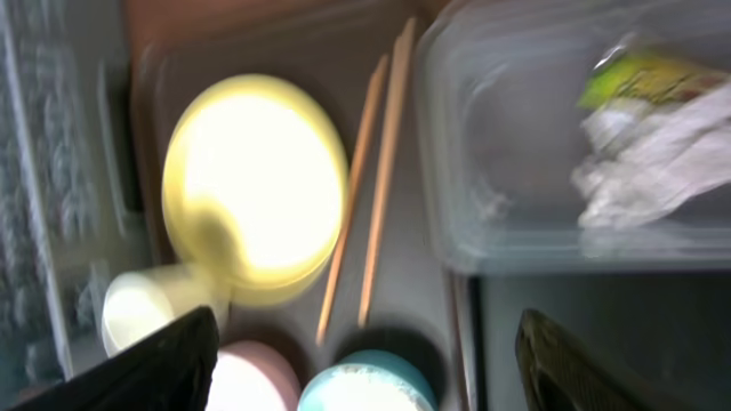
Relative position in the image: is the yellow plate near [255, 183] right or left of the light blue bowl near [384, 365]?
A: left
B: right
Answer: A: left
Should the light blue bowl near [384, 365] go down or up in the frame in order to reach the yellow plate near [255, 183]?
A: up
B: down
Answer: A: up
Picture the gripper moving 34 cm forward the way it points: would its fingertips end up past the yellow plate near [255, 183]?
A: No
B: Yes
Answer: B: Yes
